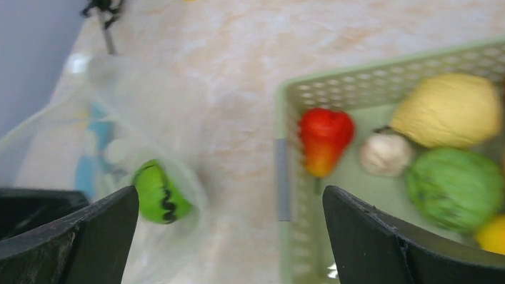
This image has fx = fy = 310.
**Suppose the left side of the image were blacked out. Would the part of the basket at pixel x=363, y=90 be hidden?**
No.

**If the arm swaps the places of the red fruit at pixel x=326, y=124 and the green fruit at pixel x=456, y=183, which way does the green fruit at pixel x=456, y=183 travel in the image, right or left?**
Left.

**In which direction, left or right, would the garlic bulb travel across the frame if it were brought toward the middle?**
Left.

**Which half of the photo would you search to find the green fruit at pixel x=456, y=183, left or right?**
Right.

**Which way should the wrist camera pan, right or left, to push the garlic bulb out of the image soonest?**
Left.

